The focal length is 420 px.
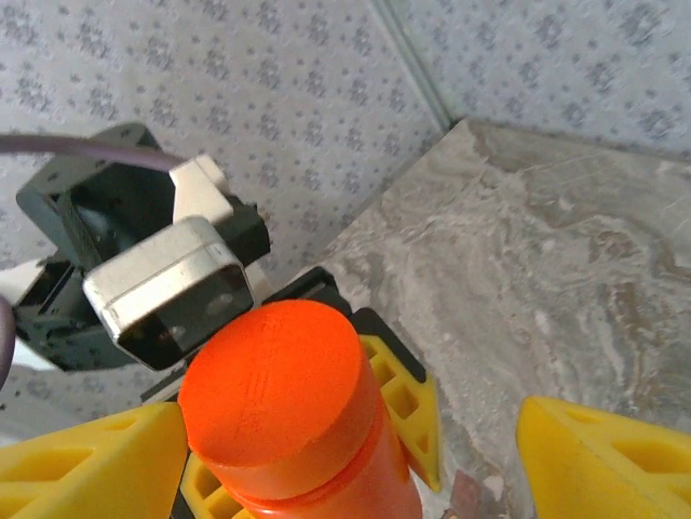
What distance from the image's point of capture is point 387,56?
2.615ft

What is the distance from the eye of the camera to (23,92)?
0.595m

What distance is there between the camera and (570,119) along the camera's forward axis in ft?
2.008

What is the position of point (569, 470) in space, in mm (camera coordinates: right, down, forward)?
(40, 37, 74)

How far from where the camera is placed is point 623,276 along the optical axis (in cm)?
44.7

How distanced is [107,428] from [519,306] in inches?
19.26

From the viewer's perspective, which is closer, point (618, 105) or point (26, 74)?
point (618, 105)

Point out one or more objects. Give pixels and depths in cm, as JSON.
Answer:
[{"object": "flat orange cap", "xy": [276, 378], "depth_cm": 10.2}]

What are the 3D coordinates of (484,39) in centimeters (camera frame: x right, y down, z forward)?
(20.9, -33.5, 63.6)

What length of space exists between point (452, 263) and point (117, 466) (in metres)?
0.570

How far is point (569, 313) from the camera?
0.457m

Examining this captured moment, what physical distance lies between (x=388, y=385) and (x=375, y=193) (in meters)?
0.770

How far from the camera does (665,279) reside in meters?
0.421

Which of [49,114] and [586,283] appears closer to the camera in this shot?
[586,283]

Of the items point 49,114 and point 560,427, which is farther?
point 49,114

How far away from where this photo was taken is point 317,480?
3.83 inches

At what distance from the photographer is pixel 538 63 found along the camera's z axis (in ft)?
1.914

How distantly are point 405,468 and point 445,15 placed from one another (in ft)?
2.336
